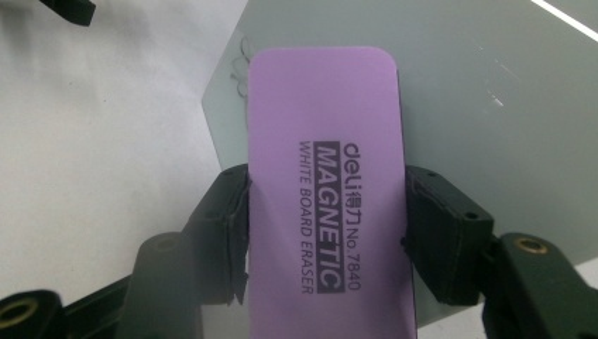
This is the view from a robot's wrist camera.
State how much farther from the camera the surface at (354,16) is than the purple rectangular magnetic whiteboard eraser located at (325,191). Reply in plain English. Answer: 6.0 centimetres more distance.
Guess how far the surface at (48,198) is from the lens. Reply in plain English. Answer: I'd estimate 18.9 centimetres.
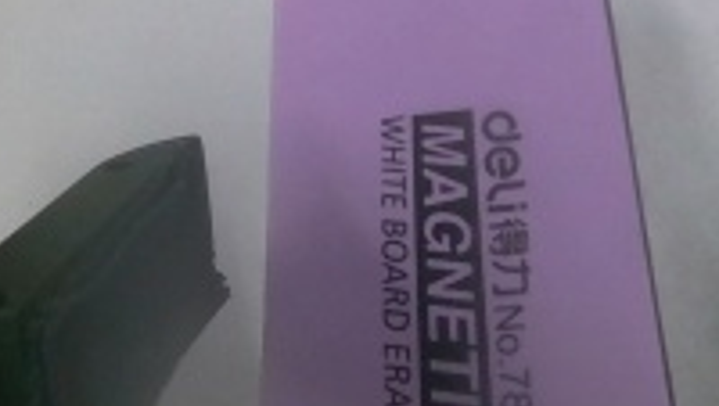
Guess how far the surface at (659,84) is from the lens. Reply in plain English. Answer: I'd estimate 13.0 centimetres.
